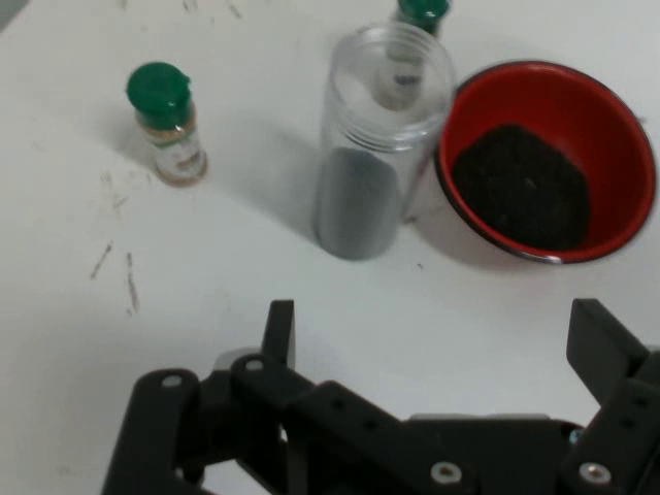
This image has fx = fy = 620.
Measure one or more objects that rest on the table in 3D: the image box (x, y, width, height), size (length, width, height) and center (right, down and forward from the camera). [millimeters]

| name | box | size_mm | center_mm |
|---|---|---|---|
| clear plastic jar | [316, 23, 139, 237] | [59, 58, 183] | [23, -48, 381] |
| green cap spice bottle | [127, 62, 80, 125] | [37, 35, 102] | [-107, -77, 425] |

